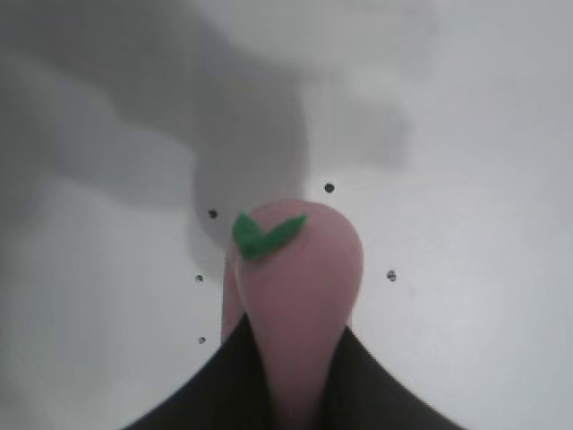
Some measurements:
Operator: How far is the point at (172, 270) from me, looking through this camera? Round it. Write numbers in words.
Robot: Twenty-eight centimetres.
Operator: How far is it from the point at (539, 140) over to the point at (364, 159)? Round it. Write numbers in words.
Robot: Ten centimetres.
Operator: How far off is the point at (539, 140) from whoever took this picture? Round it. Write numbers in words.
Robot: Twenty-six centimetres.
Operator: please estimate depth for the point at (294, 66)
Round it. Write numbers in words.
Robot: Twenty-six centimetres.
